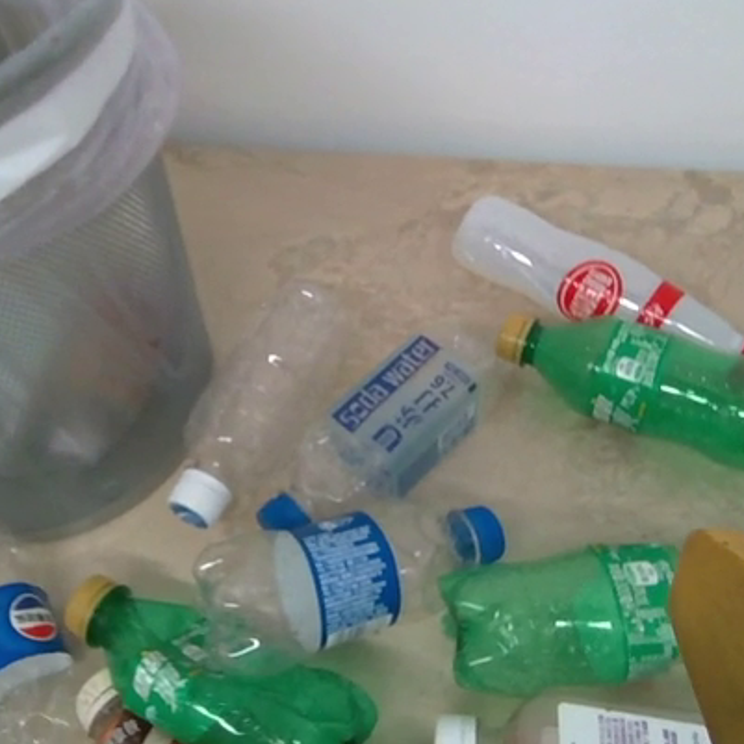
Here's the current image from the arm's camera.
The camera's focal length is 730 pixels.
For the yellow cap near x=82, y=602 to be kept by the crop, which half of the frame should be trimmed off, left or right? Right.
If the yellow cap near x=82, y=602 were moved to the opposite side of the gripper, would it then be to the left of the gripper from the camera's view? No.
